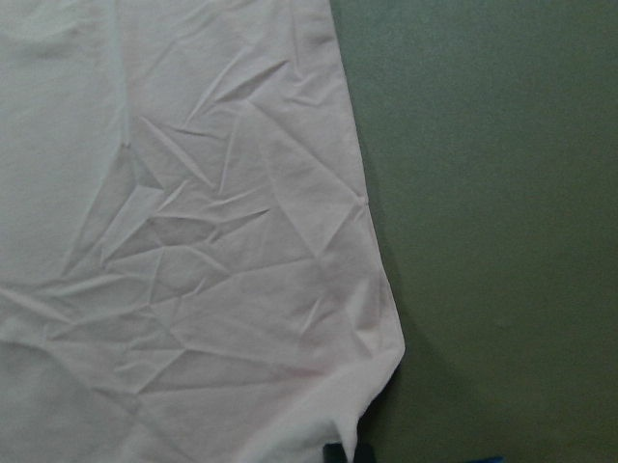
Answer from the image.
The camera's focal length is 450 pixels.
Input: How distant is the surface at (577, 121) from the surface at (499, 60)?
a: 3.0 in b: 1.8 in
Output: b
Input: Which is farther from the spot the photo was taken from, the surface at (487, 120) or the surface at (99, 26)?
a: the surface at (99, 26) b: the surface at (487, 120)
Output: a
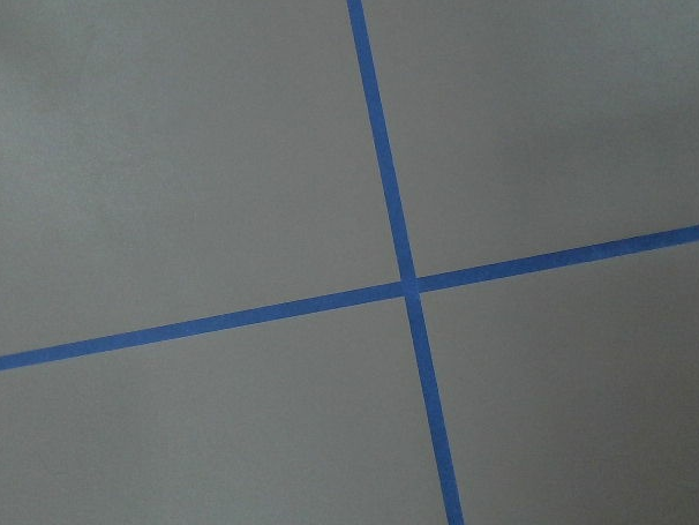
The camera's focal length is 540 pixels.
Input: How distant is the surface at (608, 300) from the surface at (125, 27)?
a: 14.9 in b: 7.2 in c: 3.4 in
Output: a
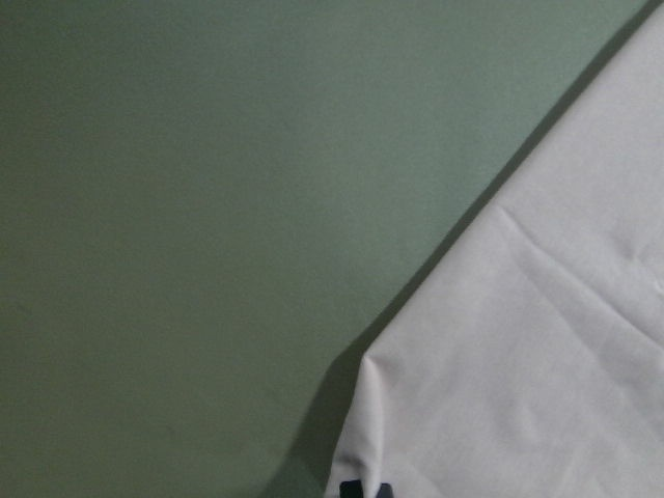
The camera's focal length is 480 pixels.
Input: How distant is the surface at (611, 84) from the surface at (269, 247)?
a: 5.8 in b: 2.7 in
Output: a
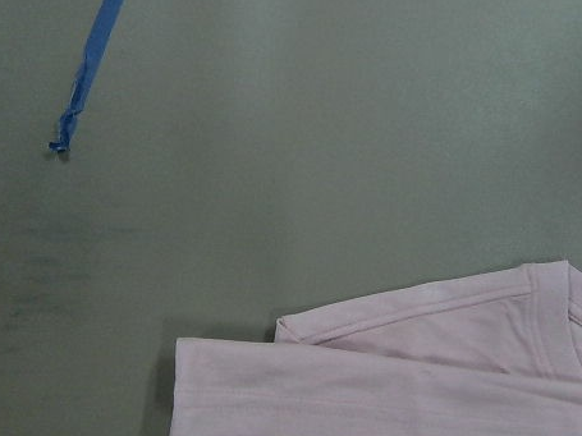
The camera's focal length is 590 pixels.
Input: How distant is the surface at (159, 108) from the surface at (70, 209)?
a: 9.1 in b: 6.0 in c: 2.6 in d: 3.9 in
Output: c
